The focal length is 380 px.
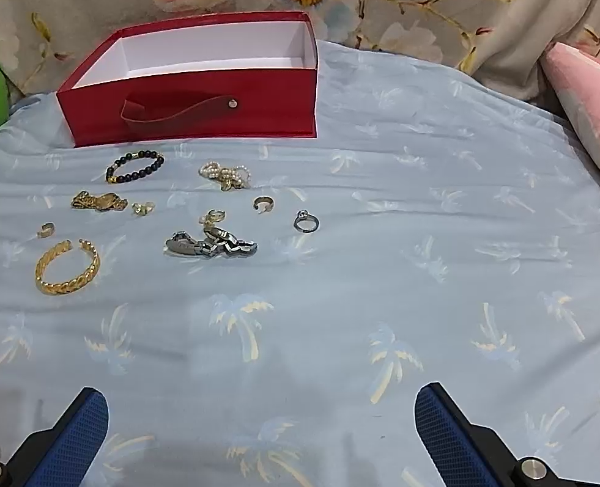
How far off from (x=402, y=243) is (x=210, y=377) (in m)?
0.192

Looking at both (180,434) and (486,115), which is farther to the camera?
(486,115)

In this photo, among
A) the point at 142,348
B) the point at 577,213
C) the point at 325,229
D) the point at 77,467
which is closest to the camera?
the point at 77,467

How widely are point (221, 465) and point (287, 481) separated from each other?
3.6 cm

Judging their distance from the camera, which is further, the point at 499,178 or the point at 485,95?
the point at 485,95

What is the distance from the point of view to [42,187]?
1.207ft

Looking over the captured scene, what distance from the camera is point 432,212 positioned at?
1.158 ft

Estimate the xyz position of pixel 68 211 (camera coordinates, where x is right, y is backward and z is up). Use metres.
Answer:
(-0.234, -0.335, 0.039)

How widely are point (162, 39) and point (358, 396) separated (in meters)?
0.632

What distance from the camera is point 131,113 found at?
1.314ft

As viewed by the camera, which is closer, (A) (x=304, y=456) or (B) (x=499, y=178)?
(A) (x=304, y=456)

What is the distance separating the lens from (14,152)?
17.37 inches

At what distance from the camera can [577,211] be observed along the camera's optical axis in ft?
1.296

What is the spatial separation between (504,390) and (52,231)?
15.77 inches

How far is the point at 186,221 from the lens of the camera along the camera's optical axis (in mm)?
324

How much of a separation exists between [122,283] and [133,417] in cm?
11.2

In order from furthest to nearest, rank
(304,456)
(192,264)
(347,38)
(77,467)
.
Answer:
(347,38), (192,264), (304,456), (77,467)

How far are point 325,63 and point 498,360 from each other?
0.544 m

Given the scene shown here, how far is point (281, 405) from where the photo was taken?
20.0cm

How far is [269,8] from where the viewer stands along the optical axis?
22.77 inches

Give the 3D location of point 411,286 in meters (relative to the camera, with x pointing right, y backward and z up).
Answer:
(0.084, -0.277, -0.031)

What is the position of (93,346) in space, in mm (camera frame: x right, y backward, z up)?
(-138, -220, -67)

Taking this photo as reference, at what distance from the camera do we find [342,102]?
544mm
